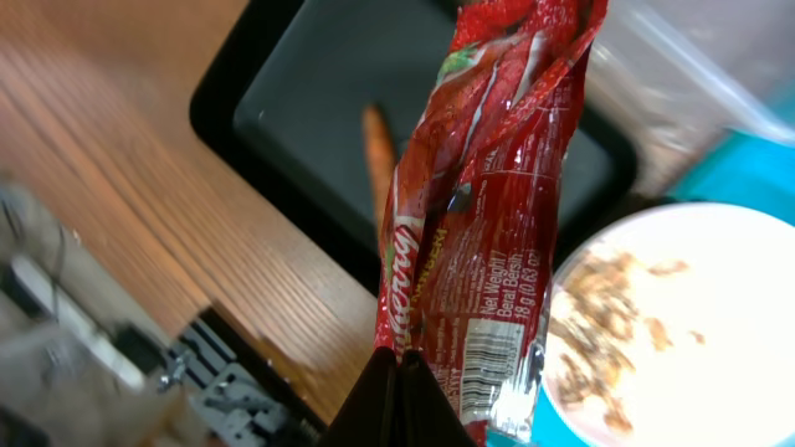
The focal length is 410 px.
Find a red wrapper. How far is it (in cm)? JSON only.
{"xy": [470, 216], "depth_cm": 10.8}
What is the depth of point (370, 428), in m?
0.059
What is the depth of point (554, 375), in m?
0.288
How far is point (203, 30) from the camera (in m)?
0.321
